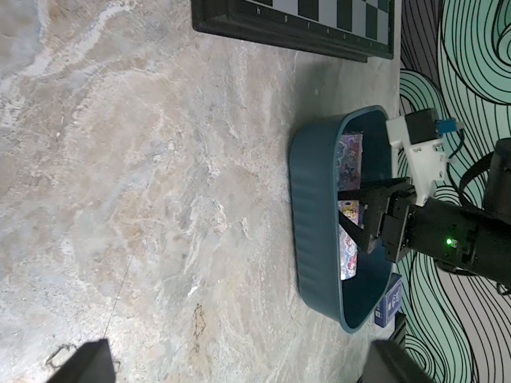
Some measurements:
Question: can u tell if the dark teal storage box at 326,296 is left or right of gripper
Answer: Right.

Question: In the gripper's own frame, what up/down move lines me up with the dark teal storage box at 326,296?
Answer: 21.8 centimetres down.

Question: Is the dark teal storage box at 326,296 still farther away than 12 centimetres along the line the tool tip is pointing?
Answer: Yes.

